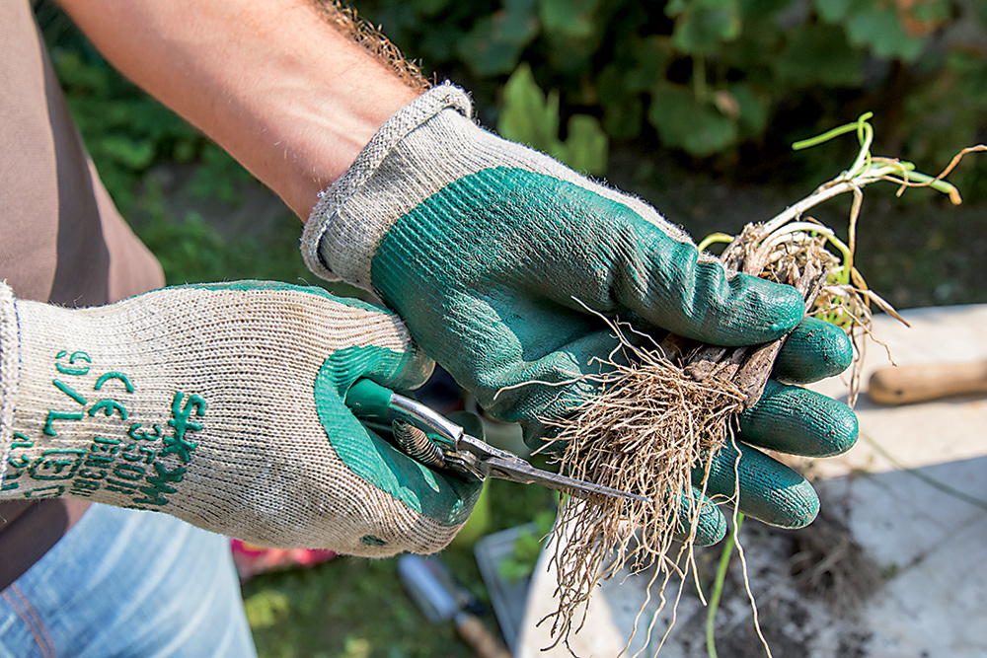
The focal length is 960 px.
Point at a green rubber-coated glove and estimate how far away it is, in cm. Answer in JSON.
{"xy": [523, 262], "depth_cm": 37.4}
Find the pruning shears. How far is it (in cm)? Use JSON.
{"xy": [456, 444], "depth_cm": 37.2}
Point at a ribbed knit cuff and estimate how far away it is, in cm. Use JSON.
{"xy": [370, 166], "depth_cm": 38.0}
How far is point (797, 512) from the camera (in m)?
0.366
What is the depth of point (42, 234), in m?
0.378
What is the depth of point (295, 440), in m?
0.352
